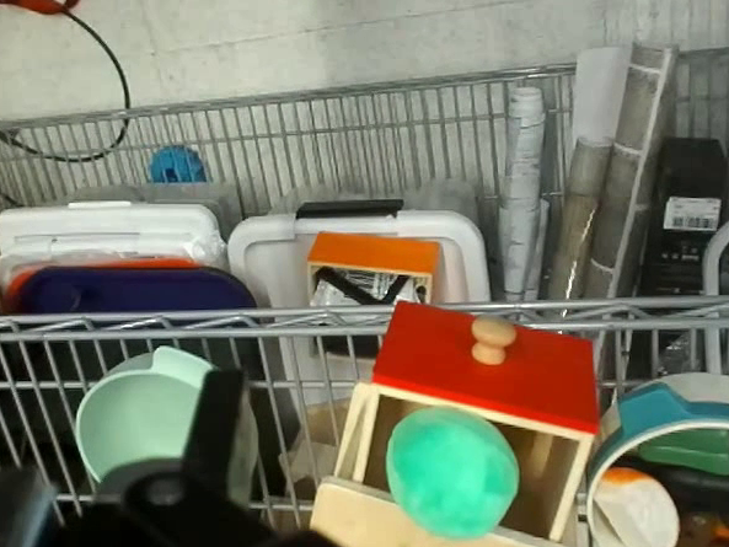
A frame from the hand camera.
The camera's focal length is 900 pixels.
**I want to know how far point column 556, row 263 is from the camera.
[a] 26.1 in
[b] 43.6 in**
b

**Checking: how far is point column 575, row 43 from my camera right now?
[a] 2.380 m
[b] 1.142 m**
b

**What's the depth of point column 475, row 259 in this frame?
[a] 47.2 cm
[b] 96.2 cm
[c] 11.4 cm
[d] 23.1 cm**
b

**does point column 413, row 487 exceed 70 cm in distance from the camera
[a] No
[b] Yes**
a

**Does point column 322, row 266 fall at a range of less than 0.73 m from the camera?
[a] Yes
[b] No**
b

